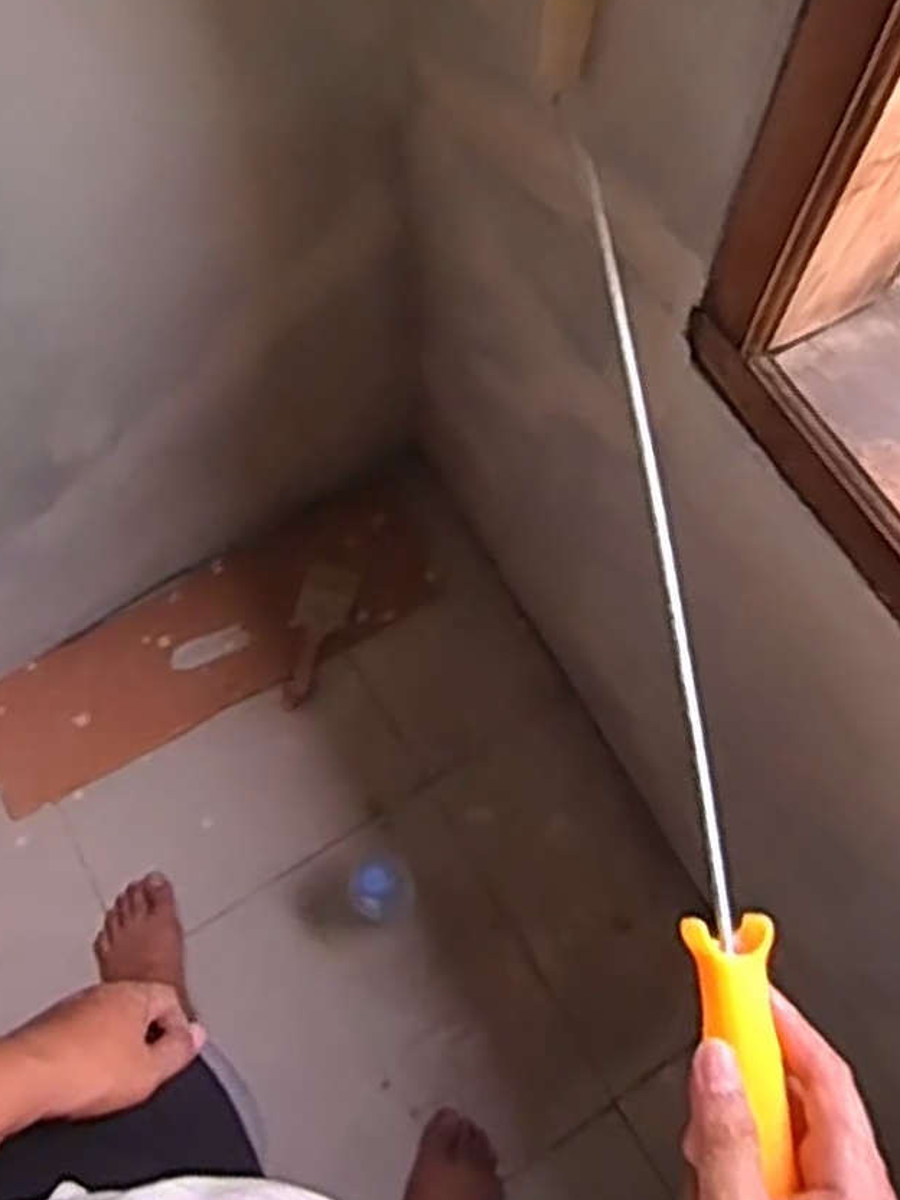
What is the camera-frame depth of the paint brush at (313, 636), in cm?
146.5
